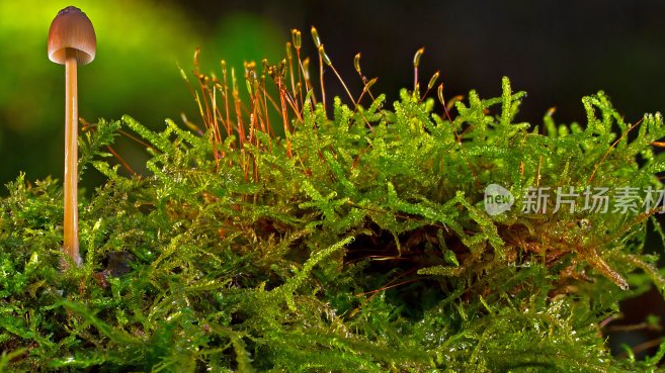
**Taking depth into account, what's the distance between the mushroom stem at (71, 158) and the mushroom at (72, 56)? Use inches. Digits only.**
0.9

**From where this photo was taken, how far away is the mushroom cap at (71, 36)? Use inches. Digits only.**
8.4

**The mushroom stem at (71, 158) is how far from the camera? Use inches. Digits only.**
8.6

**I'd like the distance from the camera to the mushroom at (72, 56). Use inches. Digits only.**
8.8

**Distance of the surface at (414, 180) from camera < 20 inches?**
Yes

